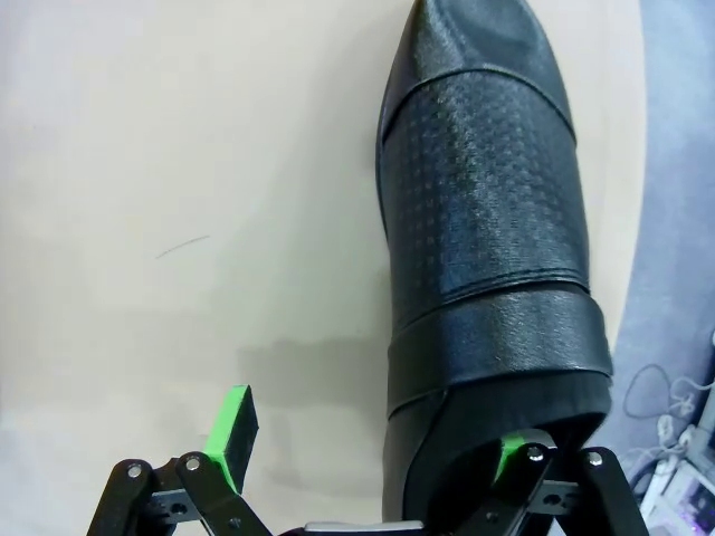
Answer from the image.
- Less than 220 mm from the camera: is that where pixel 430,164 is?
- Yep.
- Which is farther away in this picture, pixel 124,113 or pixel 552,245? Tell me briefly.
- Probably pixel 124,113.
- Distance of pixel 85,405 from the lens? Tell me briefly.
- Around 189 mm.
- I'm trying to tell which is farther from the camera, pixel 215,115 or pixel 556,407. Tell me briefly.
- Pixel 215,115 is more distant.
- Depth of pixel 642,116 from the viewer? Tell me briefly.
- About 173 mm.
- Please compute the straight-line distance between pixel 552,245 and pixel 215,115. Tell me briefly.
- Around 144 mm.
